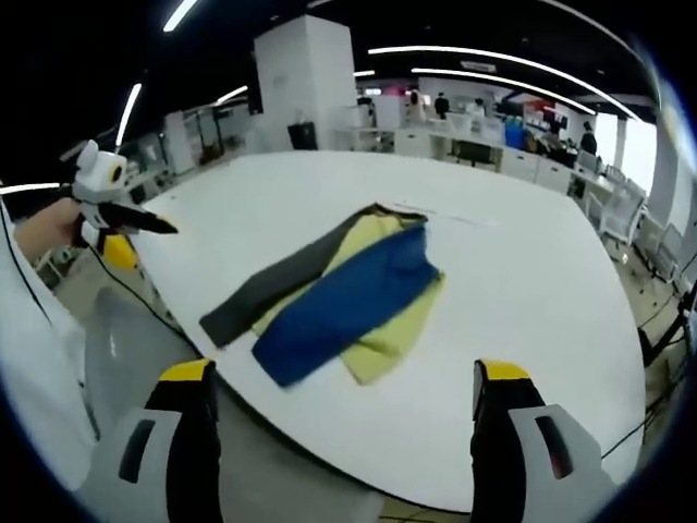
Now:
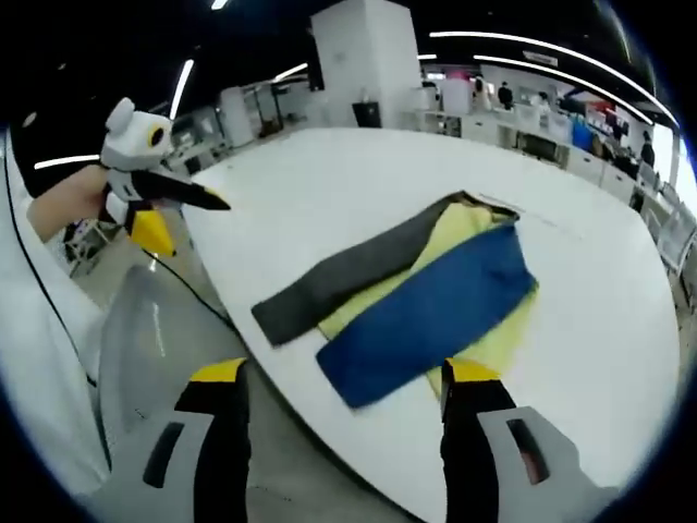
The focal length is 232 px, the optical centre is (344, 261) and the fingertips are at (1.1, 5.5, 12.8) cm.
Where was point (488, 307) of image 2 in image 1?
[390, 298]
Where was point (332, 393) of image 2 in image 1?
[266, 377]
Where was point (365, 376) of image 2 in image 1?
[290, 361]
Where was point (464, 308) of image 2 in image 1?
[368, 301]
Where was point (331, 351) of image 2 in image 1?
[262, 345]
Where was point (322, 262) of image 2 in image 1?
[255, 275]
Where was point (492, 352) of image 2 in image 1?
[396, 334]
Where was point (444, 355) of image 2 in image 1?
[354, 340]
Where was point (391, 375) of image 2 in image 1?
[310, 359]
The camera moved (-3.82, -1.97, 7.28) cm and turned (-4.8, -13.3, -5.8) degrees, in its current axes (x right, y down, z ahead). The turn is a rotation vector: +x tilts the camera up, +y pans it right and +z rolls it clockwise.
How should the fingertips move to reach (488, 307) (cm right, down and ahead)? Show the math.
In image 1: (390, 298)
Lens distortion: too large to triangulate
Depth by eye ≈ 24.6 cm
Right of the camera ≈ 18.1 cm
Down from the camera ≈ 5.8 cm
Offset = (right, down, depth) − fingertips = (18.1, 5.8, 24.6) − (1.1, 5.5, 12.8) = (17.0, 0.3, 11.8) cm
Between the fingers? no
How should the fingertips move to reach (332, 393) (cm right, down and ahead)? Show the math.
In image 1: (266, 377)
Lens distortion: significant, but it mostly cancels in the depth
With the camera's turn undone = (266, 377) rotated by (4.8, 13.3, 5.8) degrees = (315, 343)
Parallax in y = 343 − 393 = -50 px
Pixels from centre = 343 − 261 = 82 px
Depth = (focal length × move down − pixels from centre × move ahead) ÷ parallax = (232 × (-1.97) − 82 × 7.28) ÷ (-50) = (-457.04 − 596.96) ÷ (-50) = -1054 ÷ (-50) = 21.1 cm
Right of the camera ≈ -1.2 cm
Down from the camera ≈ 13.7 cm
Offset = (right, down, depth) − fingertips = (-1.2, 13.7, 21.1) − (1.1, 5.5, 12.8) = (-2.3, 8.2, 8.3) cm
Between the fingers? no
